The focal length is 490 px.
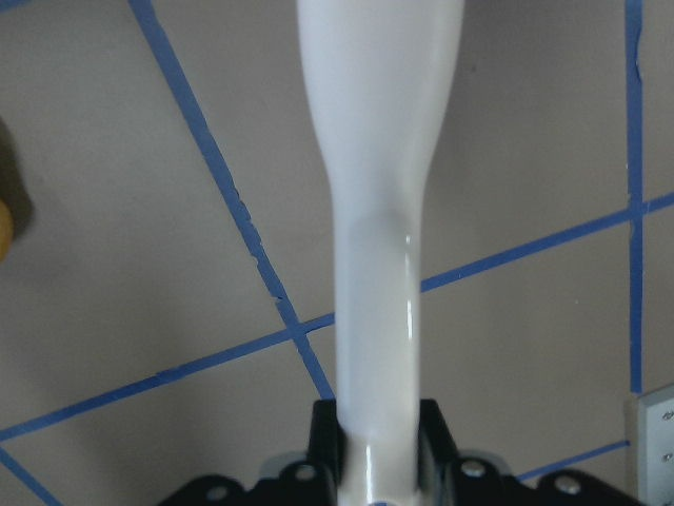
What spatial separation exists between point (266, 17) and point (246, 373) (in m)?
0.23

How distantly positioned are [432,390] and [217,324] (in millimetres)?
178

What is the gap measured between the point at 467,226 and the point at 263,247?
0.13 meters

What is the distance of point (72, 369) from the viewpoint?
0.33 m

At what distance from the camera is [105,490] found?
1.286ft

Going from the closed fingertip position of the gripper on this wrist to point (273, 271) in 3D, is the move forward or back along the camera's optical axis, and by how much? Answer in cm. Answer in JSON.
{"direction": "forward", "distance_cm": 15.5}

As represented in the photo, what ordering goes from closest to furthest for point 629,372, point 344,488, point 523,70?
point 344,488, point 523,70, point 629,372

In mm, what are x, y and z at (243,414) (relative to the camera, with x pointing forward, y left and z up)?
(372, 76, -126)

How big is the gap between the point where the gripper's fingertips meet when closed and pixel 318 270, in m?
0.17

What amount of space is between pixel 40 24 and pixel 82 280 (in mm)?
145

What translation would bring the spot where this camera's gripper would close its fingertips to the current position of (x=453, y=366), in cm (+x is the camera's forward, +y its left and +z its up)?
(21.8, -7.4, -3.0)

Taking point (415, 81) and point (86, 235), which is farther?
point (86, 235)

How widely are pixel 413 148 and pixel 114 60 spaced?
0.19m

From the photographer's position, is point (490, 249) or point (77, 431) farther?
point (77, 431)

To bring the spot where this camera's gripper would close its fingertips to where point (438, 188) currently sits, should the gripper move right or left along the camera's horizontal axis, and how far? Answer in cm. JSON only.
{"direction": "right", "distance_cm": 4.8}

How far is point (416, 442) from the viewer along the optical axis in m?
0.14

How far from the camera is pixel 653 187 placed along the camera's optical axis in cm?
32.3

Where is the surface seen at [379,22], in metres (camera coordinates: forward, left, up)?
(0.108, -0.008, 0.050)

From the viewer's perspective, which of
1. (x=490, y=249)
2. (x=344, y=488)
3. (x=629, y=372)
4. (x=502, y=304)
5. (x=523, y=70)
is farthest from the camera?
(x=629, y=372)

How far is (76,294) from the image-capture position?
0.992 ft

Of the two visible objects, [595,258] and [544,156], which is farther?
[595,258]

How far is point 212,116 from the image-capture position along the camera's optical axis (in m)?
0.26

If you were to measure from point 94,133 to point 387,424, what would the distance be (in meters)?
0.22

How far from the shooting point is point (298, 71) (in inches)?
10.13

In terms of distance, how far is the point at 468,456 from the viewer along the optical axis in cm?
11.8

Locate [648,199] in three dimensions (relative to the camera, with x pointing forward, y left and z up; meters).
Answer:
(0.328, -0.206, 0.034)

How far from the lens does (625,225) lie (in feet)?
1.10
